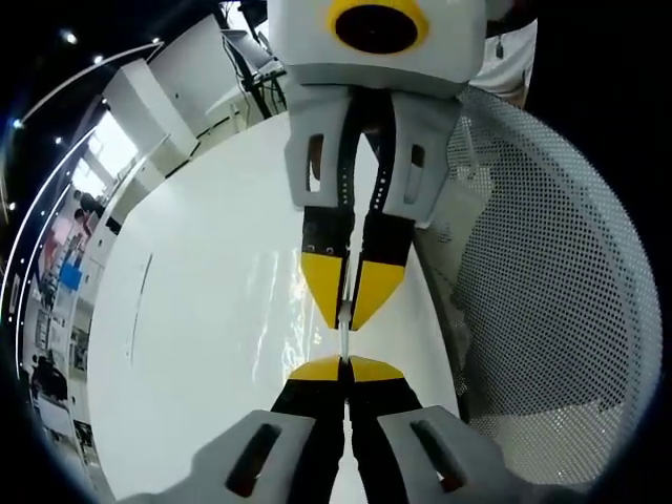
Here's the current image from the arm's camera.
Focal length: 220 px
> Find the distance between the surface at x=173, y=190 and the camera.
around 23.8 inches
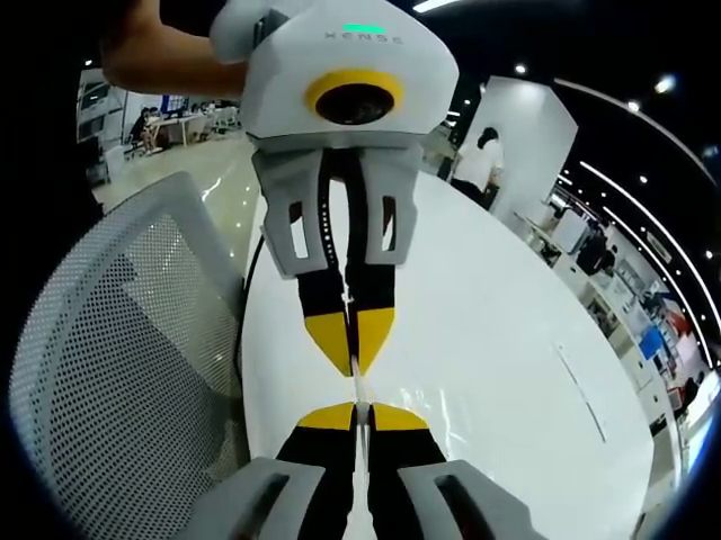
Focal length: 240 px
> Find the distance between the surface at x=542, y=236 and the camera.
around 78.7 inches
